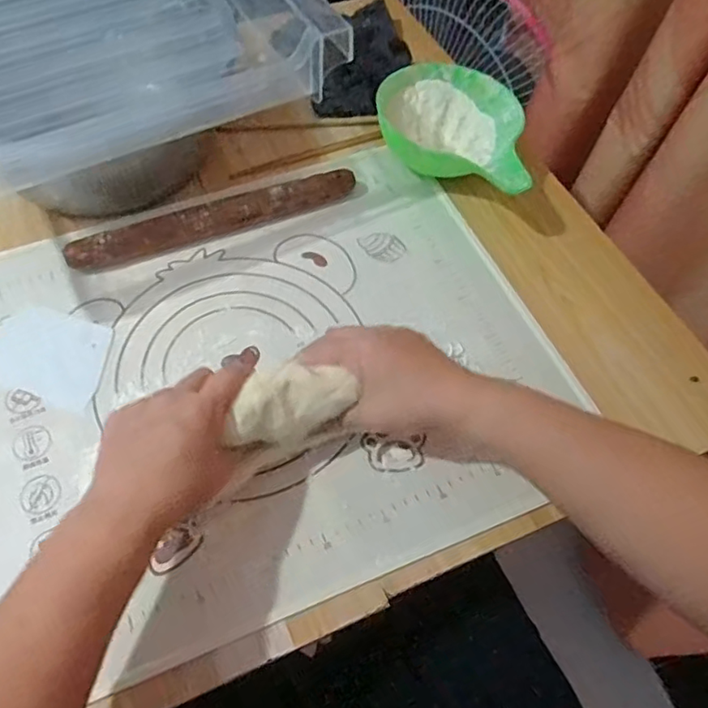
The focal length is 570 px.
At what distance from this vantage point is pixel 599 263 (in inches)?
22.33

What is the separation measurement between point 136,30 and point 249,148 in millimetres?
153

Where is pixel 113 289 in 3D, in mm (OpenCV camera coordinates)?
(-223, -59, 519)

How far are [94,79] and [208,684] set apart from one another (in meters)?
0.50

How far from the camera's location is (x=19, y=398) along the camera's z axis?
17.95 inches

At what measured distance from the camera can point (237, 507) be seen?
42.2cm

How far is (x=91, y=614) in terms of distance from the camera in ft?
0.92

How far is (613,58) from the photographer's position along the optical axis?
68.3 cm

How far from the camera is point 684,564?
32.4 centimetres

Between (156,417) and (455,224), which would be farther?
(455,224)

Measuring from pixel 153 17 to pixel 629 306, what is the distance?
524 mm

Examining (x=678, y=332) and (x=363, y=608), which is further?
(x=678, y=332)

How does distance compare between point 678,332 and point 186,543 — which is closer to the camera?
point 186,543

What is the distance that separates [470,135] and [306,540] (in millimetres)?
460

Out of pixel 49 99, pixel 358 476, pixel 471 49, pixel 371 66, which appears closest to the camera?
pixel 358 476

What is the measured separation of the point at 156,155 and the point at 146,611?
0.41 metres

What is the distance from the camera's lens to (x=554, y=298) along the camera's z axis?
1.805 ft

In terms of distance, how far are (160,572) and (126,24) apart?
1.629 feet

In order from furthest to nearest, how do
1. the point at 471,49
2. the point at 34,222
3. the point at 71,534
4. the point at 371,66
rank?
the point at 471,49, the point at 371,66, the point at 34,222, the point at 71,534

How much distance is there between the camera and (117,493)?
317 millimetres

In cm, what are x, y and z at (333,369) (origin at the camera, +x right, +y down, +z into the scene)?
(-1.5, 1.1, 40.5)

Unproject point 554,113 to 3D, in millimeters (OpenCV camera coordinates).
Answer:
(260, -315, 774)

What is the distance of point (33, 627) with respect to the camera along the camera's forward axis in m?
0.26
